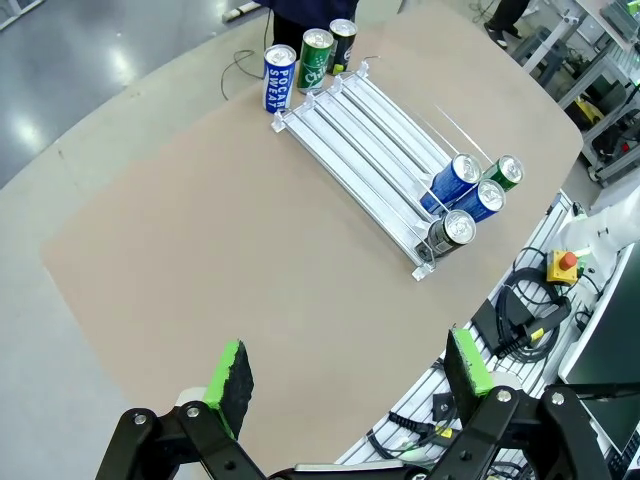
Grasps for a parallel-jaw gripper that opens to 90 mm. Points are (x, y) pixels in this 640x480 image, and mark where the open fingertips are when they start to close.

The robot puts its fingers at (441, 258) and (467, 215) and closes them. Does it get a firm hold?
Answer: Yes

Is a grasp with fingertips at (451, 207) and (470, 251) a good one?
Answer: Yes

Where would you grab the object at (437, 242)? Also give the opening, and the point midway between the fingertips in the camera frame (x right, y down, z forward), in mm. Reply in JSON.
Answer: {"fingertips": [[442, 212], [459, 254]], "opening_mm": 69, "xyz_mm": [199, -17, 523]}

